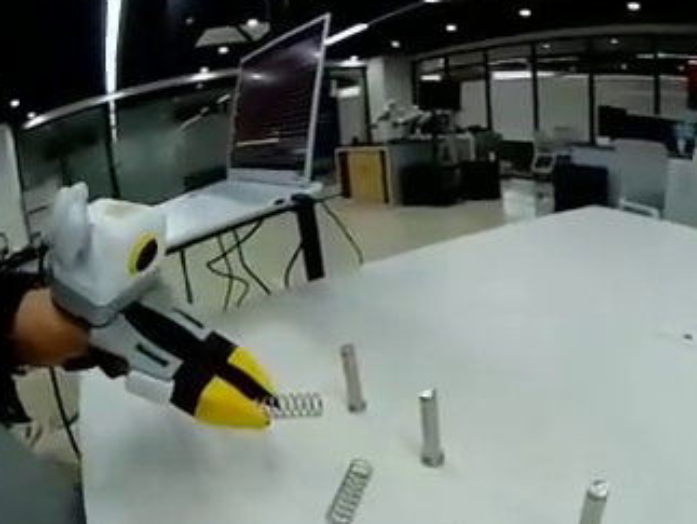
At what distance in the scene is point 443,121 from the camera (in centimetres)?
523.0

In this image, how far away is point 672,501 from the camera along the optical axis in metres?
0.207

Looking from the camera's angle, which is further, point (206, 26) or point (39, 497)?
point (206, 26)

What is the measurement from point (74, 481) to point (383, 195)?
5151 millimetres

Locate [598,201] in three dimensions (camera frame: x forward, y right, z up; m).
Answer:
(4.071, 2.443, 0.704)

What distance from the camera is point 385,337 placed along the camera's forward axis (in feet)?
1.617

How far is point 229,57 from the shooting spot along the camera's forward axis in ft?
19.082

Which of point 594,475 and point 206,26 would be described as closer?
point 594,475

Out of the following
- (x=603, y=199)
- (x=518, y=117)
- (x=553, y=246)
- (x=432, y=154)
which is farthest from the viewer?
(x=518, y=117)

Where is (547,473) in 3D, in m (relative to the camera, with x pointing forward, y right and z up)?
(0.261, 0.132, -0.139)

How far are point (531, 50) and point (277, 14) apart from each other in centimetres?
598.4

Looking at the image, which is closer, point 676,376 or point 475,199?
point 676,376

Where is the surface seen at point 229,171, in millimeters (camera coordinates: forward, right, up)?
(874, -235, 184)

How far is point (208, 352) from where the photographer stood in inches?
11.78

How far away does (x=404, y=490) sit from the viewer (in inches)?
10.63

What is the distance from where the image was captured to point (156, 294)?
0.315 m

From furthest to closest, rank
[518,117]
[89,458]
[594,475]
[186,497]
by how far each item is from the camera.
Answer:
[518,117] > [89,458] > [186,497] > [594,475]

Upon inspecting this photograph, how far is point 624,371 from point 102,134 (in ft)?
22.104

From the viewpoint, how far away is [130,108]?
18.593ft

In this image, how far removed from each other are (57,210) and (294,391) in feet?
0.878

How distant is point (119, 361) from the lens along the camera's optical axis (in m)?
0.267

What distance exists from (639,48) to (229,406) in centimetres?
645.9

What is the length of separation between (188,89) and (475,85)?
3.935 m
